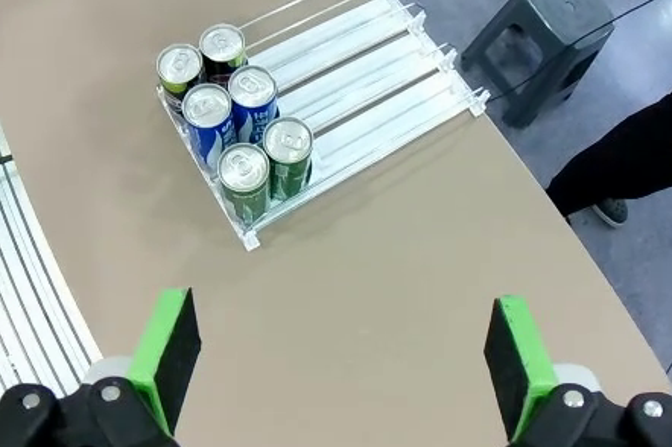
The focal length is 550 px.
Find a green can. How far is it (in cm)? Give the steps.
Location: (289, 140)
Opposite edges: (269, 158), (310, 158)
Apparent size = 310 - 269 = 41 px
True size ≈ 4.2 cm
Depth = focal length * true size / apparent size = 550 * 4.2 / 41 = 56.3 cm
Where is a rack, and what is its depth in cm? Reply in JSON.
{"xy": [362, 75], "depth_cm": 74.7}
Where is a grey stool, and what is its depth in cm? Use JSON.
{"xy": [555, 9], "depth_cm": 146.5}
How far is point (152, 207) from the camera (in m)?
0.652
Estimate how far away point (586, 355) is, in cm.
63.1
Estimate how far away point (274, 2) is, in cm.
78.3
